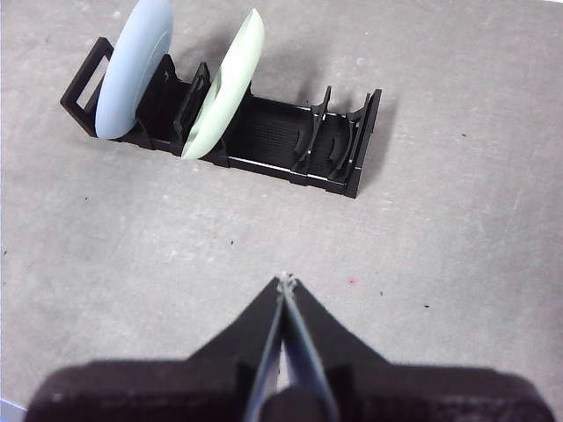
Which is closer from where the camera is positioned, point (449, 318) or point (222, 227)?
point (449, 318)

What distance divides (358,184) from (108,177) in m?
0.347

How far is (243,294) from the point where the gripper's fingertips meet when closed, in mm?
366

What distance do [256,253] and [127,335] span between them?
0.181 meters

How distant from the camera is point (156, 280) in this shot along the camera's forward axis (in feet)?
1.640

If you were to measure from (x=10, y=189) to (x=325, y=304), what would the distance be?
1.532 ft

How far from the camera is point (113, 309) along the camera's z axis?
0.488m

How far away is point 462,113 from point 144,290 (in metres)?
0.492

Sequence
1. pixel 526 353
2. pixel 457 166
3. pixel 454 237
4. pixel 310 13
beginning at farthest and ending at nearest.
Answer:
1. pixel 310 13
2. pixel 457 166
3. pixel 454 237
4. pixel 526 353

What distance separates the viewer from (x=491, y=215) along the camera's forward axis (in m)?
0.505

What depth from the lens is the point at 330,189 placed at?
52.9cm

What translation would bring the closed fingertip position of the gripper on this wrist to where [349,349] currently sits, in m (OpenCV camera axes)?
(0.013, 0.004, -0.049)

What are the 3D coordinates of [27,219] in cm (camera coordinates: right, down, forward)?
(-35.4, 1.3, 54.1)

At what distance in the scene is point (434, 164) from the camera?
1.764 ft

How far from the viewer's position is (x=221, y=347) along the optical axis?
84 mm

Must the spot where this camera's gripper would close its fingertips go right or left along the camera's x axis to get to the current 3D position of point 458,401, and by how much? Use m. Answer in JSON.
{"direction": "right", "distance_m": 0.023}

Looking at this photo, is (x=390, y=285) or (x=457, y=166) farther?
(x=457, y=166)

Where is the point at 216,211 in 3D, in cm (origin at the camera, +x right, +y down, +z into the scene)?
(-9.6, 0.3, 53.2)

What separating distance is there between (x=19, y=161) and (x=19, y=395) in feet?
1.052

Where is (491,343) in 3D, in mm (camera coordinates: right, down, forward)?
(228, 151, 449)

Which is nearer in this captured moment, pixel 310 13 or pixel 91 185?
pixel 91 185

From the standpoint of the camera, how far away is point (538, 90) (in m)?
0.570

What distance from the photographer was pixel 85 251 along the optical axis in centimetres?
51.8

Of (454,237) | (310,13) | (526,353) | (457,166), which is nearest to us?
(526,353)

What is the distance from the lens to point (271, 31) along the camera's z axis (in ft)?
2.127

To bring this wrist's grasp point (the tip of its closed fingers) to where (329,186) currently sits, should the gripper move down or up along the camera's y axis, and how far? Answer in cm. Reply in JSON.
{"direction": "up", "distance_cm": 5.6}

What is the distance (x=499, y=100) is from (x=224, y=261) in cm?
44.6
